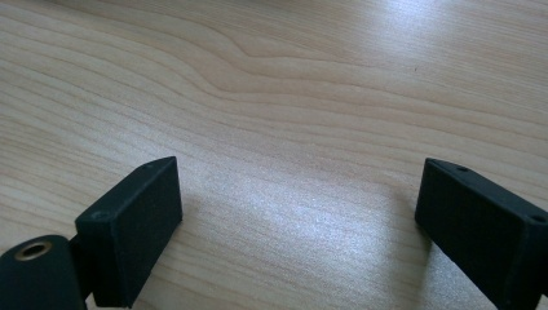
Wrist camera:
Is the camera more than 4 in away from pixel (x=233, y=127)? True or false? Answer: true
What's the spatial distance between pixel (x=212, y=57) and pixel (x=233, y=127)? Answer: 2.0 in
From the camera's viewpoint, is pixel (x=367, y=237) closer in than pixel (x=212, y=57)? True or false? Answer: true
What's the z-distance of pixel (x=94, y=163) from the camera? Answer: 5.3 in
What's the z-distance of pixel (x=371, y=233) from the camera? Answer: 5.0 in
